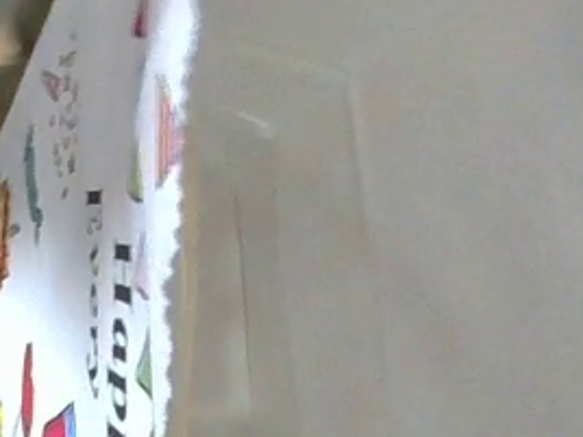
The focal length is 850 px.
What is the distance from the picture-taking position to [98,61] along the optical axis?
17.9 cm

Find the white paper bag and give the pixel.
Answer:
(512, 83)

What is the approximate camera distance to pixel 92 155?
0.602ft

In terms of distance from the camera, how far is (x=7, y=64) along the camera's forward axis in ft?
1.903

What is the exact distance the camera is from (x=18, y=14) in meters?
0.607

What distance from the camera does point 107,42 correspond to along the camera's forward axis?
0.174m

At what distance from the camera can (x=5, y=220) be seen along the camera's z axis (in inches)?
10.86

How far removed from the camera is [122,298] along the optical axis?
160mm

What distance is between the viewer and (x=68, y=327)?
19.6 cm
